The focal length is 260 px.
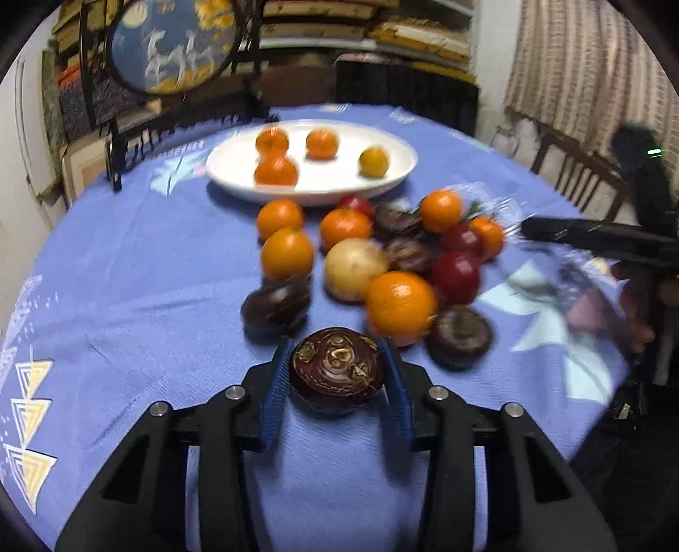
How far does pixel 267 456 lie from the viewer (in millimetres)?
98

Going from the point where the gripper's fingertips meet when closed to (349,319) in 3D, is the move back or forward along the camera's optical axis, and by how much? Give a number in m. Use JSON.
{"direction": "forward", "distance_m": 0.029}

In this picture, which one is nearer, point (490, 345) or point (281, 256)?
point (490, 345)

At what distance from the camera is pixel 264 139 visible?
0.308 metres

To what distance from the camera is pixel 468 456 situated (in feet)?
0.154

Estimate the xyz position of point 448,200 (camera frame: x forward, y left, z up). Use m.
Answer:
(0.192, -0.092, 0.065)

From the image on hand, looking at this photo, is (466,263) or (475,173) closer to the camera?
(466,263)

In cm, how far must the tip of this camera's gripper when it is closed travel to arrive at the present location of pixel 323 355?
2.7

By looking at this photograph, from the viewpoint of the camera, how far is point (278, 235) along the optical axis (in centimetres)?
16.2

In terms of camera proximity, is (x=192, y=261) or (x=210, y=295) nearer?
(x=210, y=295)

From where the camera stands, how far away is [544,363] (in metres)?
0.111

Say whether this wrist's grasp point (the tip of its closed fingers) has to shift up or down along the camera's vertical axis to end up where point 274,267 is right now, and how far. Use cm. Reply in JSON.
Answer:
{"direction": "up", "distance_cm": 4.2}

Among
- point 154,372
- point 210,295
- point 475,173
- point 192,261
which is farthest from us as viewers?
point 475,173

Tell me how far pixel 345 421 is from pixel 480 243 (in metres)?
0.154

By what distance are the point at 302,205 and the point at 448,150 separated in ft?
1.203

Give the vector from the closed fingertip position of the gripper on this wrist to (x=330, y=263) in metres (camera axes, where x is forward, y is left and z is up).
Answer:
(0.033, 0.003, 0.044)

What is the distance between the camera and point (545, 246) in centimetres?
22.2

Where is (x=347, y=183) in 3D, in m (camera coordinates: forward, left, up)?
(0.281, -0.013, 0.108)

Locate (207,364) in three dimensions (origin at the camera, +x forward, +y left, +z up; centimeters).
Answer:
(13.2, 7.4, -4.9)

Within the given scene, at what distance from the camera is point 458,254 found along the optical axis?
0.157 metres

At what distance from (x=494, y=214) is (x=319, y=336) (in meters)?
0.274

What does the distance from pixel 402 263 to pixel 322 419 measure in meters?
0.111

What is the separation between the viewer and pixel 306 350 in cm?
10.8

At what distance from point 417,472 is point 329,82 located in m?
1.471

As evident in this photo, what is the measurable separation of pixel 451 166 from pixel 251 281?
0.364m

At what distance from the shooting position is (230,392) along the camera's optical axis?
0.074 metres

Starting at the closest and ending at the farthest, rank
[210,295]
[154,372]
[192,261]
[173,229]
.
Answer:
[154,372]
[210,295]
[192,261]
[173,229]
